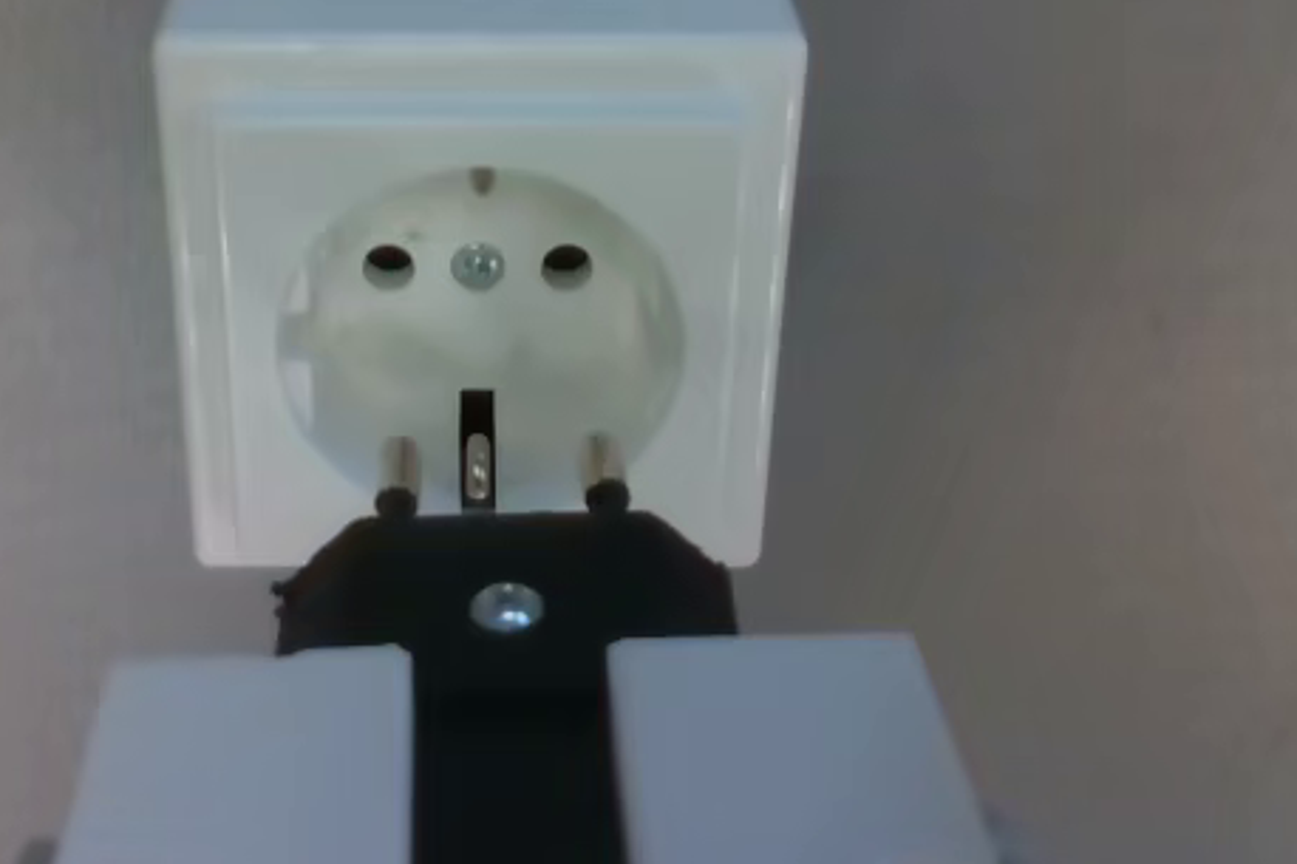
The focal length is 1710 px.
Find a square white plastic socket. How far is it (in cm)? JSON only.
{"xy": [477, 131], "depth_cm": 15.8}
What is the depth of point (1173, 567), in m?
0.244
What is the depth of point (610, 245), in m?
0.177
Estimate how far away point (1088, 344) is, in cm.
22.7
